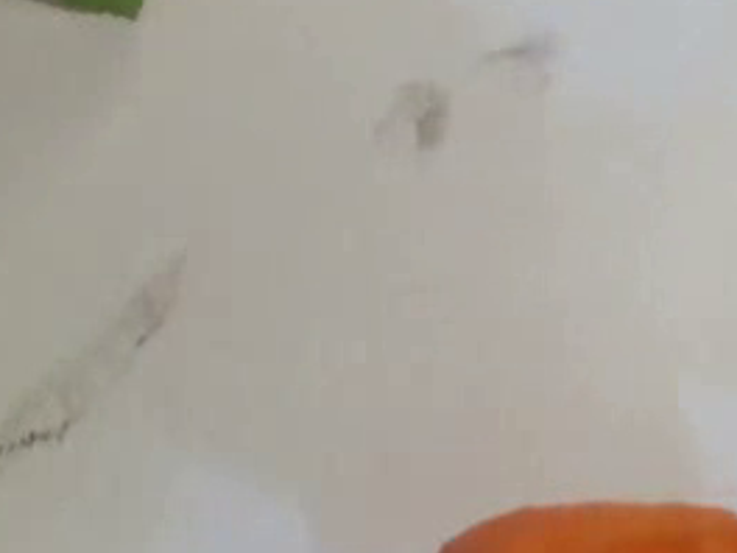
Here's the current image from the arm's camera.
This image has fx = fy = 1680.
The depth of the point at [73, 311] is 266 millimeters.
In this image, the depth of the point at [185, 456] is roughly 264 millimeters.
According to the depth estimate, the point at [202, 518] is 262 millimeters from the camera.
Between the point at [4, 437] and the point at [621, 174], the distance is 107 millimeters.
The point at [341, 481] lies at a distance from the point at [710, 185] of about 77 millimeters.
